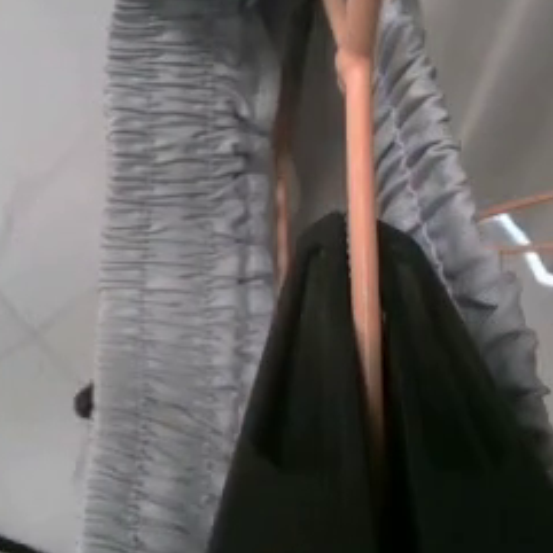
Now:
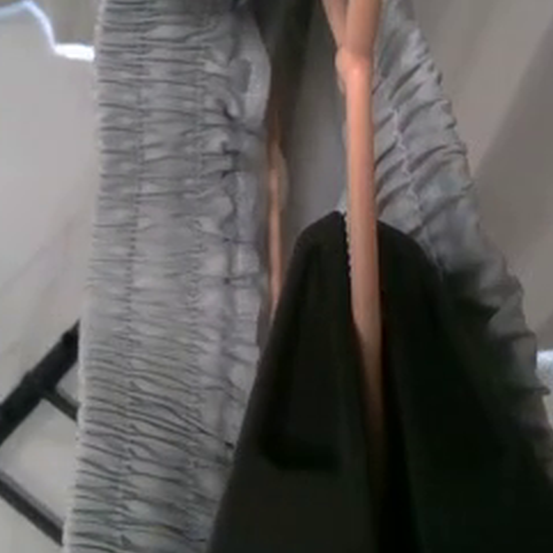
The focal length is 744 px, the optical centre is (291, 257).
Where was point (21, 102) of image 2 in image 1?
hidden
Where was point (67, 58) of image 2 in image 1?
hidden
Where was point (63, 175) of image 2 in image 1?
hidden
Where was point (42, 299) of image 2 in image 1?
hidden
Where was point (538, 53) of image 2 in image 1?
out of view
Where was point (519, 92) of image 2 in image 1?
out of view
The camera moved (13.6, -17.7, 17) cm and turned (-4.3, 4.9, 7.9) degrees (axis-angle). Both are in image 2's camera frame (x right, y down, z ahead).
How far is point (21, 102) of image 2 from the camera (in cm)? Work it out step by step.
Match in image 1: hidden, so can't triangulate
Depth by eye ≈ 139.4 cm
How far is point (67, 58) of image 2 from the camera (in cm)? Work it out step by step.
Match in image 1: hidden, so can't triangulate
Depth by eye ≈ 145.4 cm
